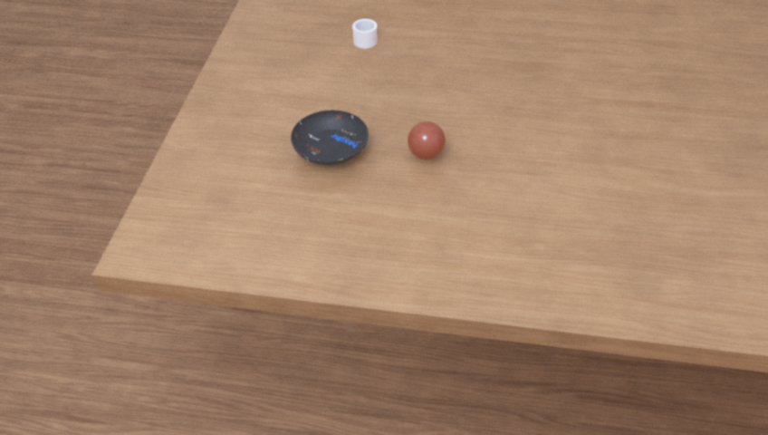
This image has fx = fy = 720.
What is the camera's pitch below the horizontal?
48°
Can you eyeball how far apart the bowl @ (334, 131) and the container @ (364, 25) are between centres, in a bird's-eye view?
21.8 cm
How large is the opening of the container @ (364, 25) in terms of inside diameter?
2.6 cm
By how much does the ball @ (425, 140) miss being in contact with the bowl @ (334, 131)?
4.4 cm
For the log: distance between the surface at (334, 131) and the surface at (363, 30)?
20.5 cm
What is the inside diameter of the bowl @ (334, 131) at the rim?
8.6 cm
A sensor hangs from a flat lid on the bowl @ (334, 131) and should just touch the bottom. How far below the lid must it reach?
1.7 cm
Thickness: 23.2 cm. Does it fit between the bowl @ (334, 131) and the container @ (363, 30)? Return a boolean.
false
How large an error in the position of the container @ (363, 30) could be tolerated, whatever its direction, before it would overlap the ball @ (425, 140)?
20.0 cm
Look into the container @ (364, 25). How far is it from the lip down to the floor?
2.1 cm
